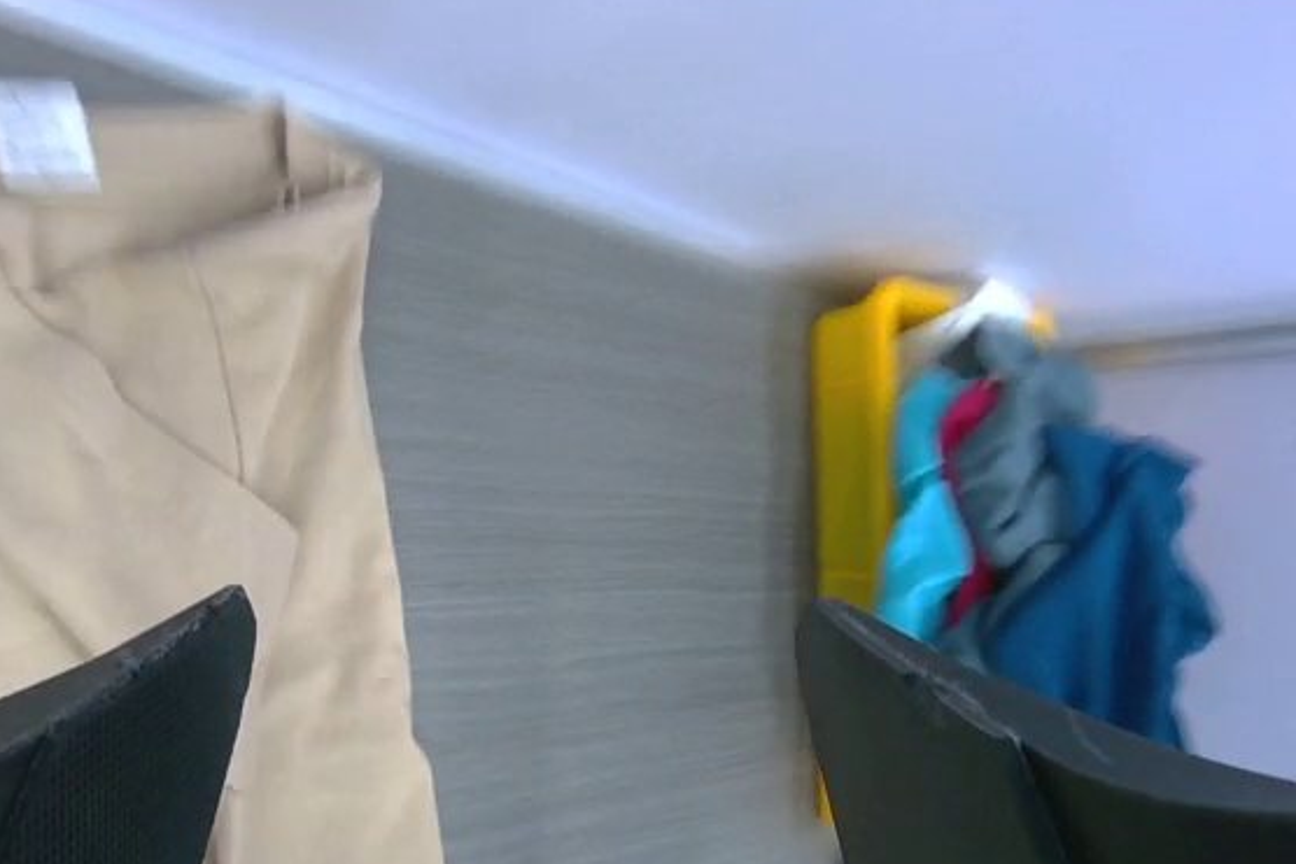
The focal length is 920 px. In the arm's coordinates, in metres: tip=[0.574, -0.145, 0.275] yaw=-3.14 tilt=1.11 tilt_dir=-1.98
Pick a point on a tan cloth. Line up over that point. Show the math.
Tan cloth: at (87, 408)
Where the gripper would land: (116, 588)
Error right in the image ≈ -0.014 m
Error up in the image ≈ 0.067 m
Image right, in the arm's axes = (cos(yaw), sin(yaw)) = (cos(-3.14), sin(-3.14)) = (-1.000, -0.002)
Image up, in the arm's axes = (-sin(yaw), cos(yaw)) = (0.002, -1.000)
Move = error right · image right + error up · image up = -0.014 · (-1.000, -0.002) + 0.067 · (0.002, -1.000) = (0.014, -0.067) m
Goal = tip + move = (0.574, -0.145) + (0.014, -0.067) = (0.588, -0.212) m
Distance to move = √(0.014² + (-0.067)²) = 0.068 m
Lined up before moving (within 0.02 m)? 0.068 ≥ 0.02, so no
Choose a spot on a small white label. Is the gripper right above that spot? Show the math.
Small white label: at (33, 117)
Where the gripper would land: (116, 588)
Error right in the image ≈ -0.037 m
Error up in the image ≈ 0.170 m
Image right, in the arm's axes = (cos(yaw), sin(yaw)) = (cos(-3.14), sin(-3.14)) = (-1.000, -0.002)
Image up, in the arm's axes = (-sin(yaw), cos(yaw)) = (0.002, -1.000)
Move = error right · image right + error up · image up = -0.037 · (-1.000, -0.002) + 0.170 · (0.002, -1.000) = (0.037, -0.170) m
Goal = tip + move = (0.574, -0.145) + (0.037, -0.170) = (0.611, -0.315) m
Distance to move = √(0.037² + (-0.170)²) = 0.174 m
Lined up (within 0.02 m)? 0.174 ≥ 0.02, so no
